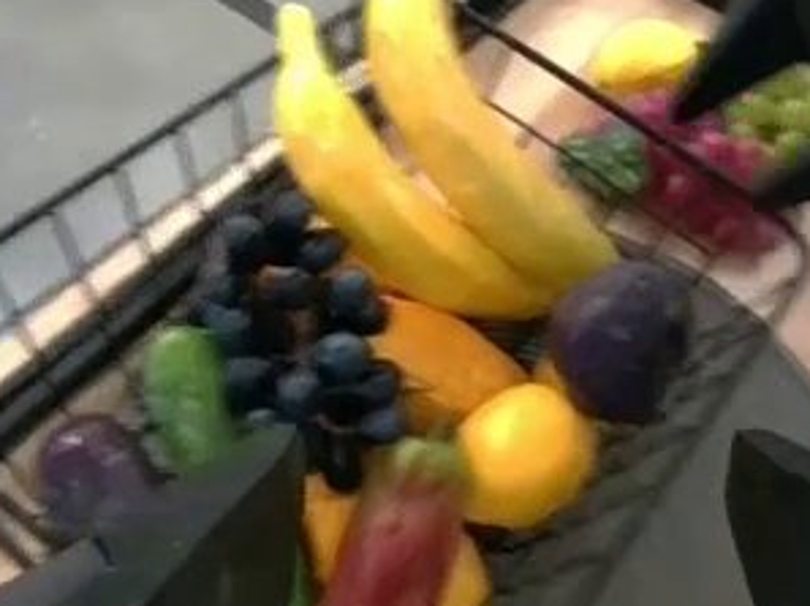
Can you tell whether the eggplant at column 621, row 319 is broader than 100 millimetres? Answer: Nope
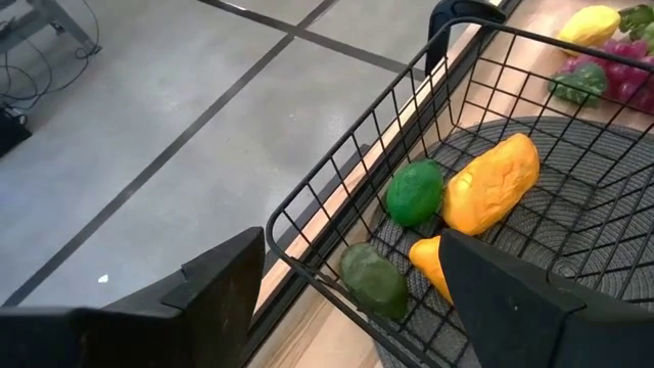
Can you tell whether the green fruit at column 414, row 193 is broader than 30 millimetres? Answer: Yep
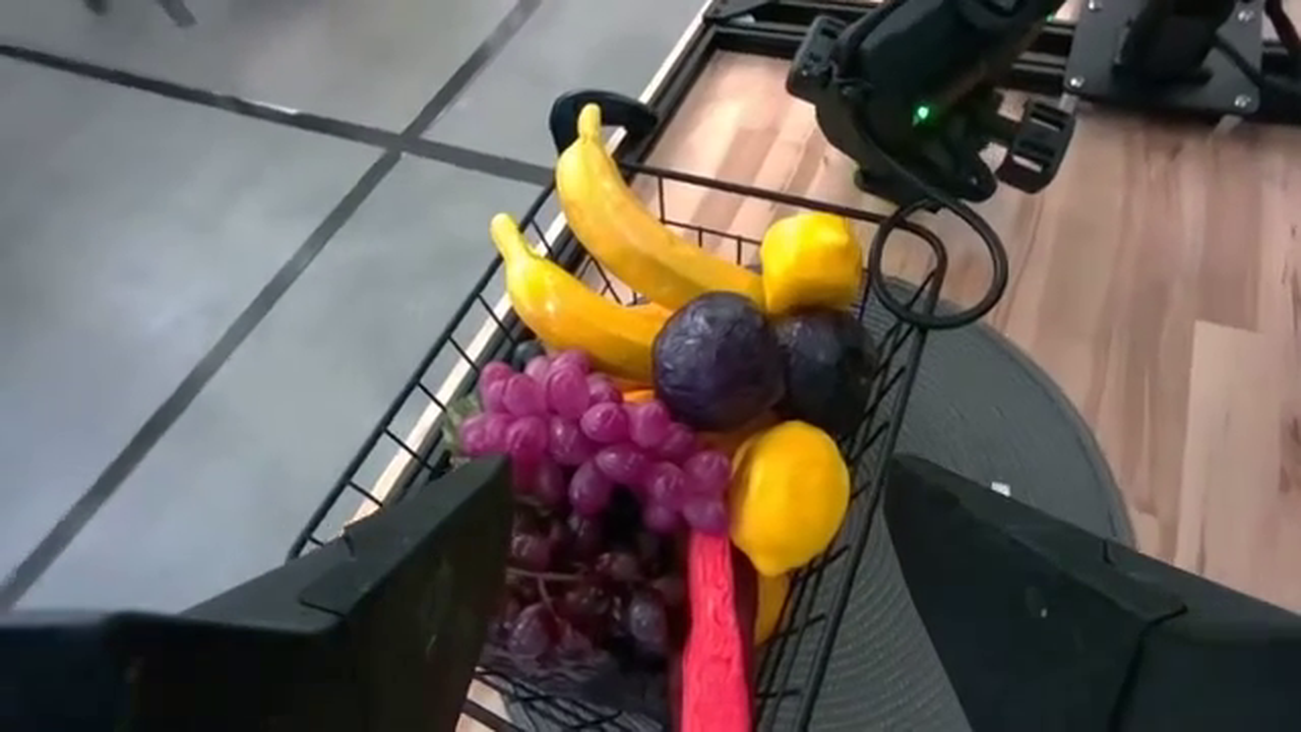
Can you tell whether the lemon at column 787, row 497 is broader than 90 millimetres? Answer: Nope
